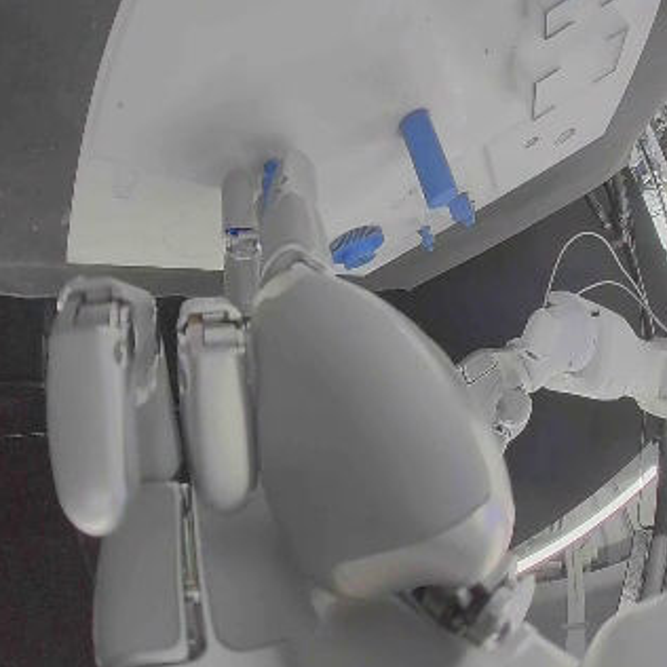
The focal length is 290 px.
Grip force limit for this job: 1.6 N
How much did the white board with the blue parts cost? The photo can't show what the board cost.
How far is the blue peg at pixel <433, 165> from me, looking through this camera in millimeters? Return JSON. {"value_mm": 116}
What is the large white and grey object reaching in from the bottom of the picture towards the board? A robot hand
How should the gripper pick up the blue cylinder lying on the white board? Grip it gently around its sides
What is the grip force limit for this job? 1.6 N
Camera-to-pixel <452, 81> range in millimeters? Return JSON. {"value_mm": 116}
